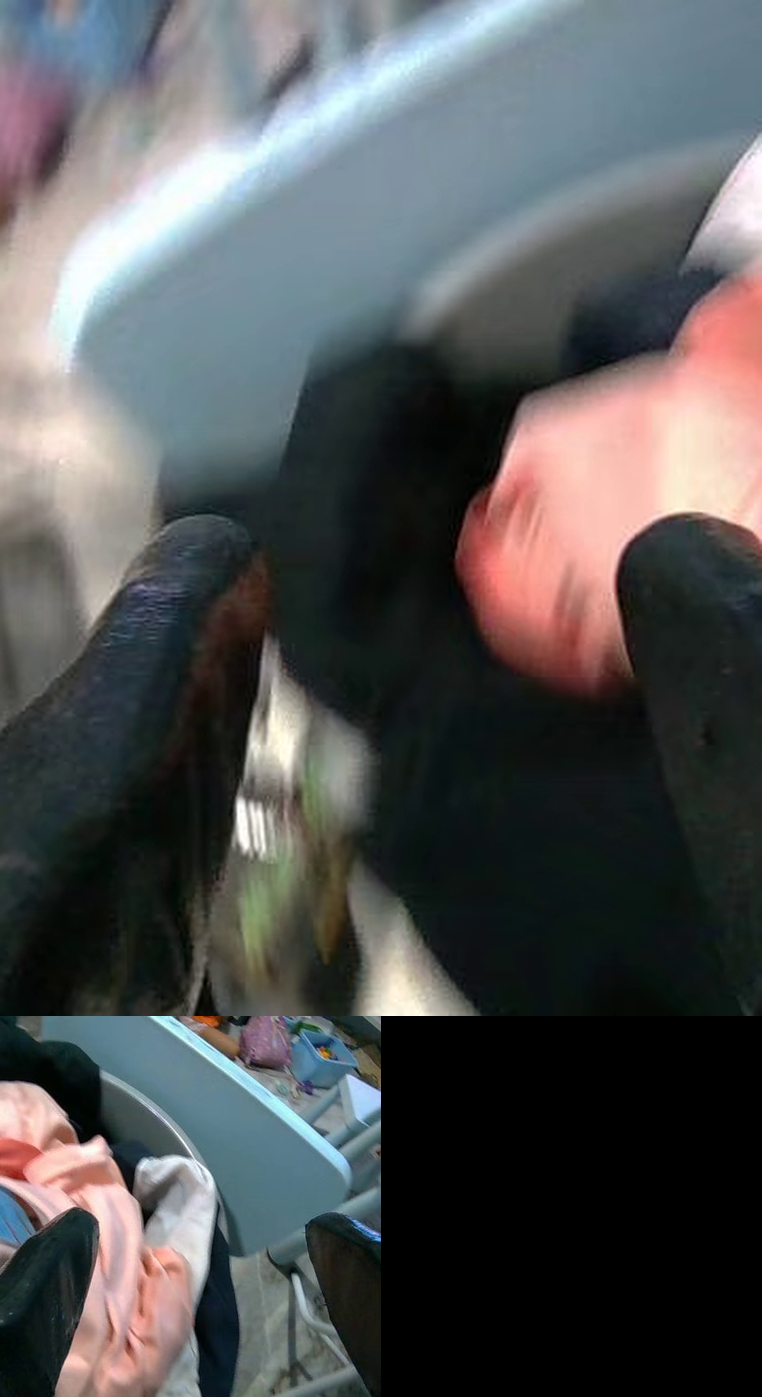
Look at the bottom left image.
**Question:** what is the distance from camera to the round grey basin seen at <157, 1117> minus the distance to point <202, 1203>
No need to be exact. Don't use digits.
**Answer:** Six centimetres.

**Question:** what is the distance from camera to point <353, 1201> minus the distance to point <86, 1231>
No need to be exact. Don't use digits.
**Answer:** Sixty-nine centimetres.

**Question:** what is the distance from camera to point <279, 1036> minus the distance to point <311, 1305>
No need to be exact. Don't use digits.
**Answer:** Forty-four centimetres.

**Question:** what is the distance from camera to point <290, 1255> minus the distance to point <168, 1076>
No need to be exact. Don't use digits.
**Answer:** Sixty-nine centimetres.

